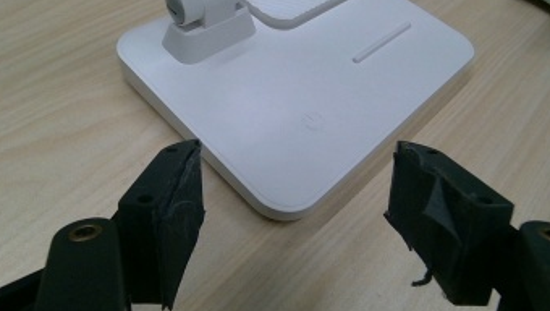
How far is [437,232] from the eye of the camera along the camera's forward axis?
80 mm

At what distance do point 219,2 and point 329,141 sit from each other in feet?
0.26

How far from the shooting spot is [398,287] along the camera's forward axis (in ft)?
0.43

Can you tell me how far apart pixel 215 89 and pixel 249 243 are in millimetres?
70

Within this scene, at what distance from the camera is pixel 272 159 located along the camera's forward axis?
0.14 m

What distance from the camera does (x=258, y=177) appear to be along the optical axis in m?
0.14

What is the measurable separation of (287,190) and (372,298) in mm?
49

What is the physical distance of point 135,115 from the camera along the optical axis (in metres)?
0.16

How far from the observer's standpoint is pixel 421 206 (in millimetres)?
87

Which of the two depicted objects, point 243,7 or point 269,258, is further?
point 243,7

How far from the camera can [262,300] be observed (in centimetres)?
12.2

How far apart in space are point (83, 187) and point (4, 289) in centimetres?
8.6

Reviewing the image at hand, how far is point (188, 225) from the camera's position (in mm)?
84

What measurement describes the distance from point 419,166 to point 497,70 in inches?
6.76

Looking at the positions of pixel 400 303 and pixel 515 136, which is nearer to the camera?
pixel 400 303

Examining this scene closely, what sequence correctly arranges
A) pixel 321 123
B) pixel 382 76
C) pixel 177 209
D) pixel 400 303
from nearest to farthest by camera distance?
pixel 177 209 → pixel 400 303 → pixel 321 123 → pixel 382 76

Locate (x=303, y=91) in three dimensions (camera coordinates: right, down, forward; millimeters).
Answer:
(13, -30, 164)

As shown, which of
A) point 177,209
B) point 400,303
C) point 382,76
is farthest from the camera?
point 382,76

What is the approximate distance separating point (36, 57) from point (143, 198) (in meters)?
0.15

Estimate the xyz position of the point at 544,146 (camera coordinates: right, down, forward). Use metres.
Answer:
(0.139, -0.005, 0.182)

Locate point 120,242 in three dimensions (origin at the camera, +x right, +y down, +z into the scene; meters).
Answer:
(-0.030, 0.017, 0.067)

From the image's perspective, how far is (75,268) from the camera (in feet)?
0.19
